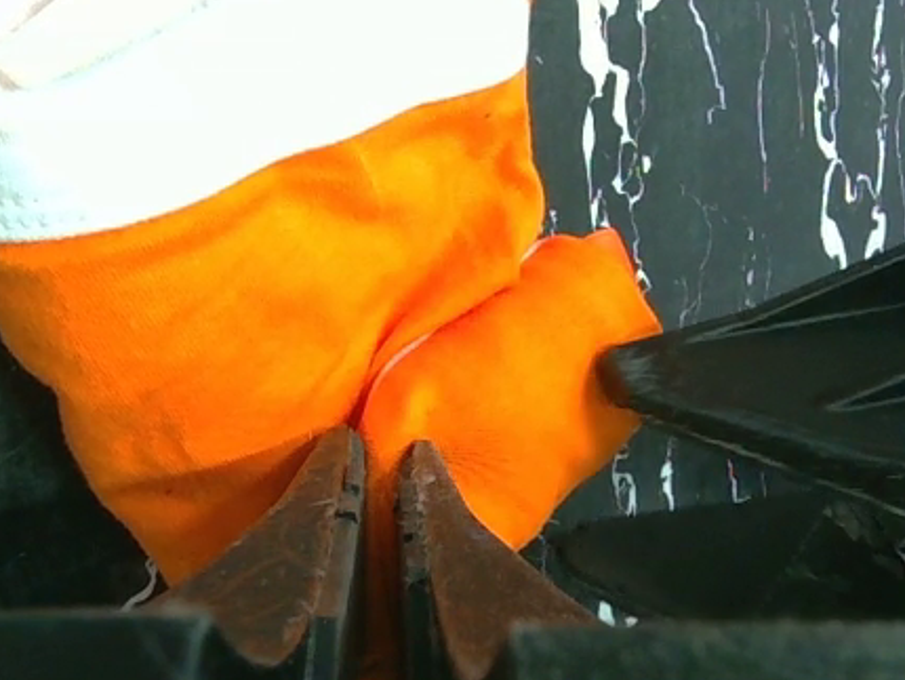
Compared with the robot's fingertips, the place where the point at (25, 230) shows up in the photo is higher.
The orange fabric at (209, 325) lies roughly 40 millimeters from the fingertips.
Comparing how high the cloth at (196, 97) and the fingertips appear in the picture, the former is higher.
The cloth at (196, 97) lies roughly 65 millimeters from the fingertips.
